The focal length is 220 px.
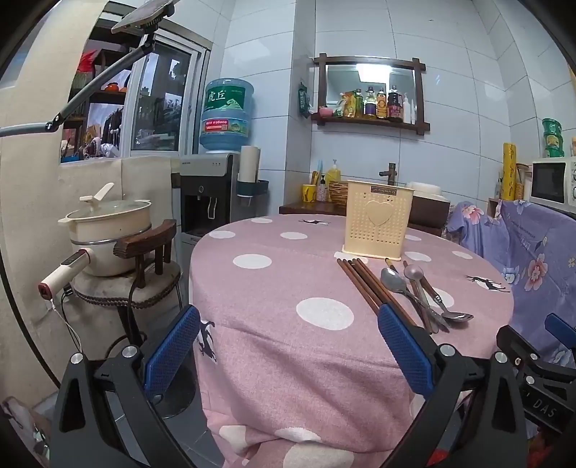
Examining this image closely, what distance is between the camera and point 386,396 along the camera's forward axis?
148 mm

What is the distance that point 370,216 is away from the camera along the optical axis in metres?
0.426

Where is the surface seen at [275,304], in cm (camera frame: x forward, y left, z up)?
(26.6, 1.5, -8.8)

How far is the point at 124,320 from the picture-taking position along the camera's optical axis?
1.781 feet

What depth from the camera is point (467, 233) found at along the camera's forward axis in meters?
0.728

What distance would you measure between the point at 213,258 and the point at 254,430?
30.2cm

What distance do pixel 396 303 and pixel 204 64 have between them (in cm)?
150.3

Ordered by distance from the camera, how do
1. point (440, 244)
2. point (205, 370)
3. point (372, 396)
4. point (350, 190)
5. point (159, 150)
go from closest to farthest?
point (372, 396) → point (205, 370) → point (350, 190) → point (440, 244) → point (159, 150)

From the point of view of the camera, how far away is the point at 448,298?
0.901ft

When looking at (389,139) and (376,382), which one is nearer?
(376,382)

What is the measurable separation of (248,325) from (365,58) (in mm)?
1654

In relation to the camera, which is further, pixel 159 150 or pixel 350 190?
pixel 159 150

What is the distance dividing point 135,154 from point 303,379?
1103 millimetres

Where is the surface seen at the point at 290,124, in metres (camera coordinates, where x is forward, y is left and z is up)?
(1.076, -0.011, 0.583)

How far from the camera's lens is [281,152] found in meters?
1.105

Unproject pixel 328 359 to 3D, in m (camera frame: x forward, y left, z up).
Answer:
(0.179, -0.038, -0.116)

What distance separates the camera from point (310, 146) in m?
1.406

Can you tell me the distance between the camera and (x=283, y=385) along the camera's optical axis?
177mm

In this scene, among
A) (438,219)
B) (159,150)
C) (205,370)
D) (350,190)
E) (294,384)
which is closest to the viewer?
(294,384)

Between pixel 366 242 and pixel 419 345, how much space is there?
395mm

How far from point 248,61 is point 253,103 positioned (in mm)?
328

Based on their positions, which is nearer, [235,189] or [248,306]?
[248,306]

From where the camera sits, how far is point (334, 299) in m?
0.284
